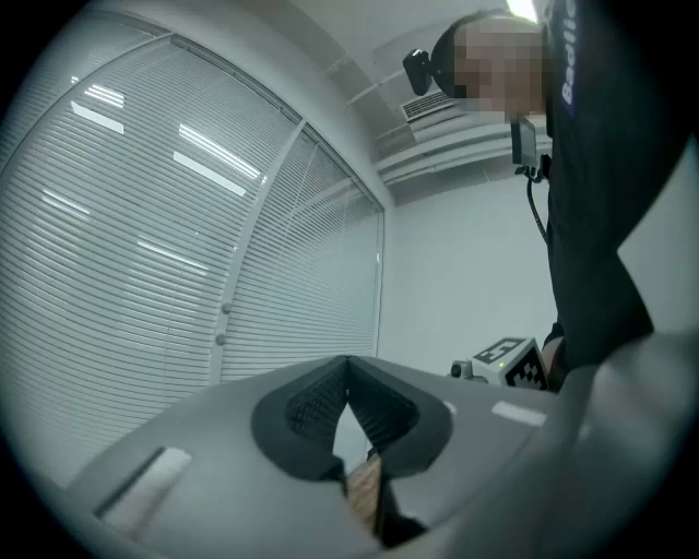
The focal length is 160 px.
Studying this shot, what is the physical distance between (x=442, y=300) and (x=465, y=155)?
125.3 centimetres

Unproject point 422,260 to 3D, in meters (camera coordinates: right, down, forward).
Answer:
(0.559, -0.131, 1.211)

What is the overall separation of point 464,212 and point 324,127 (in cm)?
124.2

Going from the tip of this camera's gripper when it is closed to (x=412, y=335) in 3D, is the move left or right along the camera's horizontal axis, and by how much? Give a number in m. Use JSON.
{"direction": "right", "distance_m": 0.429}

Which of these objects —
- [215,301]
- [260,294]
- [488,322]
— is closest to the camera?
[215,301]

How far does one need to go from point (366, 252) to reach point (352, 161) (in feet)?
2.29

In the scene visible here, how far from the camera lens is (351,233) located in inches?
39.96

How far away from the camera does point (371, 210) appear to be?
1.28m

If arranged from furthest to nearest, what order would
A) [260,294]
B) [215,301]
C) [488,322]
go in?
1. [488,322]
2. [260,294]
3. [215,301]

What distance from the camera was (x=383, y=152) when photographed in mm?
1522

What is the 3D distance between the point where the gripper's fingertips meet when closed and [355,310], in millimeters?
867

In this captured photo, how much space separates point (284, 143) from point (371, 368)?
3.220 ft

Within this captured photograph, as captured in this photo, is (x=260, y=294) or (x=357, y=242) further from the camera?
(x=357, y=242)

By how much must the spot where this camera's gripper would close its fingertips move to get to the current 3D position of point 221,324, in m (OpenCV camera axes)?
(-0.403, 0.093, 0.312)

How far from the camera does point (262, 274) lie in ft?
1.82

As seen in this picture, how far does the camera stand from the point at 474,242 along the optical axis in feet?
3.37

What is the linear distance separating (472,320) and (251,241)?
126.1cm

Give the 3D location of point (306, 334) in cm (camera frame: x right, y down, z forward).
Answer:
(-18.5, 24.6, 67.1)

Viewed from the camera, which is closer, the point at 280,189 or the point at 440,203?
the point at 280,189

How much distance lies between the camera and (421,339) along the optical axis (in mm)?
1041

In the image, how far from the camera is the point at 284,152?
0.66m

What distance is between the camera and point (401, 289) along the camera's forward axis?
48.44 inches

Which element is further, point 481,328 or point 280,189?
point 481,328

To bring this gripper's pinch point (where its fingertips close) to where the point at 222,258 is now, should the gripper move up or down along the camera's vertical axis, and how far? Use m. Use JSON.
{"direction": "up", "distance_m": 0.115}

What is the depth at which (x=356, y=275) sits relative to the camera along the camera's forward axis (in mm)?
1010

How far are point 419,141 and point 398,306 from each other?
1486 millimetres

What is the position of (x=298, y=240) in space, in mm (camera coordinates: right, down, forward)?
(-225, -161, 699)
